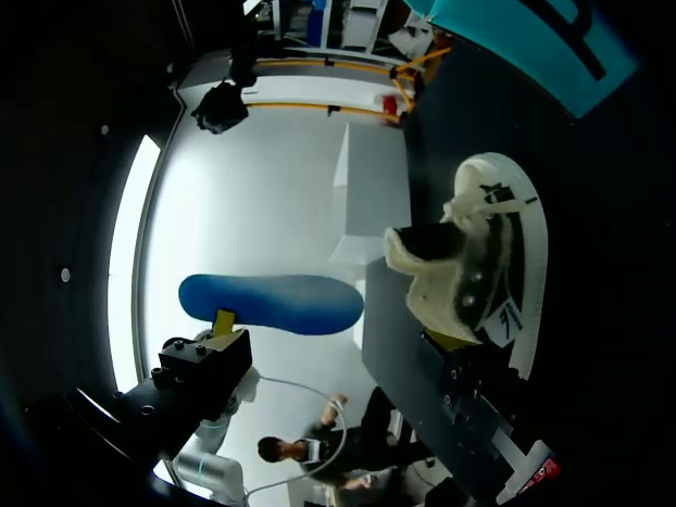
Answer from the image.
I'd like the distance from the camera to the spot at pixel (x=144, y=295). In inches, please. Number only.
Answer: 58.4
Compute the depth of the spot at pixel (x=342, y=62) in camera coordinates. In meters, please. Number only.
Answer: 1.409
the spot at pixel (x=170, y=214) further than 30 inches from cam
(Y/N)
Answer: Y
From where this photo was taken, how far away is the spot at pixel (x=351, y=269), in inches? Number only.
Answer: 67.9
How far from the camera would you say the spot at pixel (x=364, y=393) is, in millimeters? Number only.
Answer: 1599
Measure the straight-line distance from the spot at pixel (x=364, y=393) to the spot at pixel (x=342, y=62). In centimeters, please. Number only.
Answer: 271.8
